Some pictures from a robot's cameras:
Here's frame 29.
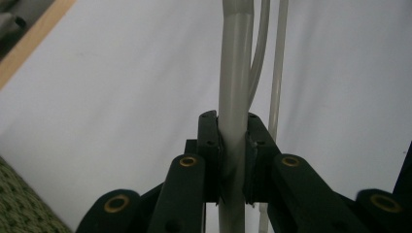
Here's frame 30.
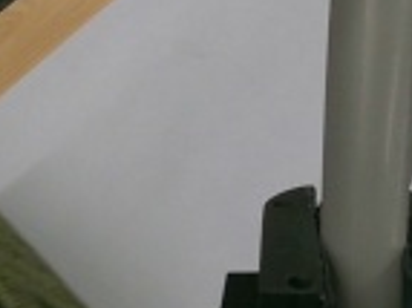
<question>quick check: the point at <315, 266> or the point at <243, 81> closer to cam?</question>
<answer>The point at <315, 266></answer>
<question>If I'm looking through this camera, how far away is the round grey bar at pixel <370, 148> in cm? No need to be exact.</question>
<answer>8 cm</answer>
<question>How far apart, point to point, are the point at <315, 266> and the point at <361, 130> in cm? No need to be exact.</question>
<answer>2 cm</answer>
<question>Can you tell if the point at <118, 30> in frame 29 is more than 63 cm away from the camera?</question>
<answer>No</answer>
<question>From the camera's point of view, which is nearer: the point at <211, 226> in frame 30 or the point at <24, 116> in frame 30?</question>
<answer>The point at <211, 226> in frame 30</answer>
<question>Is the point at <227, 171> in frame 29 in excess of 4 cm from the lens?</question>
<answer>Yes</answer>
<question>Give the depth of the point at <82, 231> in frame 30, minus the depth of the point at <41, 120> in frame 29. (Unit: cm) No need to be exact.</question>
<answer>12 cm</answer>
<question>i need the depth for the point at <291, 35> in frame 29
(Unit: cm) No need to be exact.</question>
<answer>24 cm</answer>
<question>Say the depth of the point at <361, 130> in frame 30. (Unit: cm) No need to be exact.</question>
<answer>8 cm</answer>
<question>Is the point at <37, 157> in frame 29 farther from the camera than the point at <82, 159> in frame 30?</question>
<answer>No</answer>
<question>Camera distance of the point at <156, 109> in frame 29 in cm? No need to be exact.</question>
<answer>25 cm</answer>
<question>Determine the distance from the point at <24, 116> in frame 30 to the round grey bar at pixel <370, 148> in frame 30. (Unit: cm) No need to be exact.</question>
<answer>41 cm</answer>
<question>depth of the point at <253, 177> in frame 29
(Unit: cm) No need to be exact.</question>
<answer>8 cm</answer>
